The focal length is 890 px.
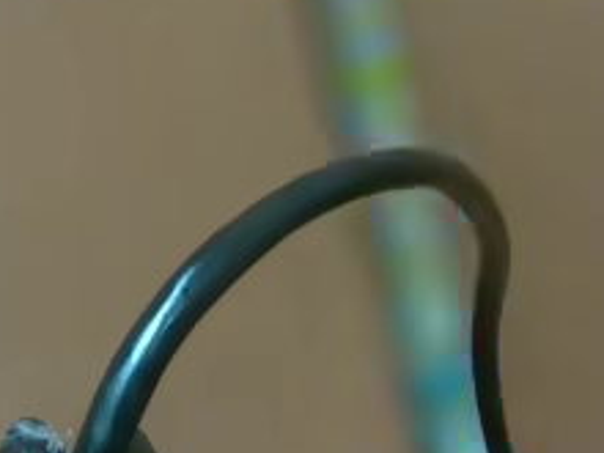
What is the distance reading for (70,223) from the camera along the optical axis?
0.37m

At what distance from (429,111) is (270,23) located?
126 mm

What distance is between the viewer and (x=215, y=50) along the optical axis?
1.413 ft

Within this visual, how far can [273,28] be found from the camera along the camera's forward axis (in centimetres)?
46.4

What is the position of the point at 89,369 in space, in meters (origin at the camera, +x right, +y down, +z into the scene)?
(-0.093, 0.063, 0.387)

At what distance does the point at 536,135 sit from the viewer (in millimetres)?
517

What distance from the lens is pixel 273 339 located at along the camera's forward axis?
495 mm

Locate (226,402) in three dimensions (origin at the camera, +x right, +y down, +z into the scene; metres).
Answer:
(-0.040, 0.089, 0.469)

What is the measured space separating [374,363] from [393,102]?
160 mm

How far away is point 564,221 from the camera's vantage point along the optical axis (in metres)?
0.54

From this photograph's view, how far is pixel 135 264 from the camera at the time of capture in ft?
1.32

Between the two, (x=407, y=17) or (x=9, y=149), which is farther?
(x=407, y=17)

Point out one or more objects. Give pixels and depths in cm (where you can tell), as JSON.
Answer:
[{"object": "black cable", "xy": [196, 270]}, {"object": "pale strip", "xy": [355, 64], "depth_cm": 52.8}]

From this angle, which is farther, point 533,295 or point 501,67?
point 533,295

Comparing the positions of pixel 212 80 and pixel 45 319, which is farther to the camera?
pixel 212 80

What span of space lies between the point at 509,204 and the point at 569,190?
38mm

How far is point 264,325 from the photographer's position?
487 mm

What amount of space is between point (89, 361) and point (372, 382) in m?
0.23
